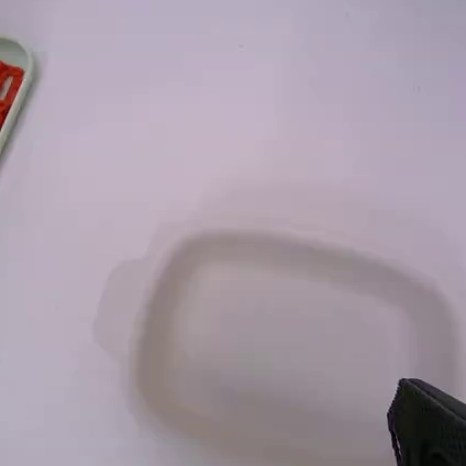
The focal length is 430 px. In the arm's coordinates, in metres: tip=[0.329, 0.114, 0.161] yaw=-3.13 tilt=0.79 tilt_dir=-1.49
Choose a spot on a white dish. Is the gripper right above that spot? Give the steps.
White dish: at (295, 345)
Where the gripper would land: (213, 401)
Offset right in the image ≈ 0.055 m
Offset up in the image ≈ 0.035 m
Image right, in the arm's axes = (cos(yaw), sin(yaw)) = (cos(-3.13), sin(-3.13)) = (-1.000, -0.012)
Image up, in the arm's axes = (-sin(yaw), cos(yaw)) = (0.012, -1.000)
Move = offset right × image right + offset up × image up = 0.055 × (-1.000, -0.012) + 0.035 × (0.012, -1.000) = (-0.055, -0.036) m
Target = tip + move = (0.329, 0.114) + (-0.055, -0.036) = (0.274, 0.078) m
Distance to move = √((-0.055)² + (-0.036)²) = 0.066 m
Lined up (within 0.02 m)? 0.066 ≥ 0.02, so no
